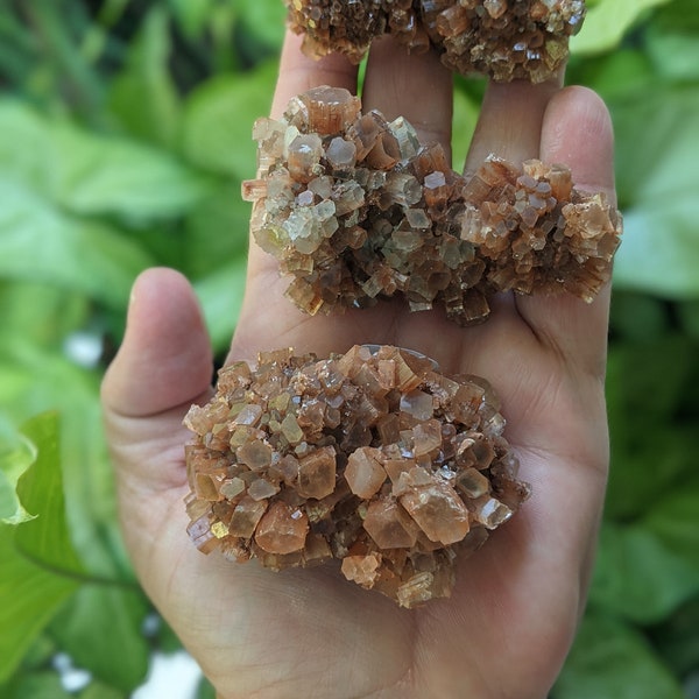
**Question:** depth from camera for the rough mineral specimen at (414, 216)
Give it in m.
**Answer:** Looks like 0.293 metres.

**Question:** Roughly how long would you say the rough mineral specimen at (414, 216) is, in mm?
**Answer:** It's 85 millimetres long.

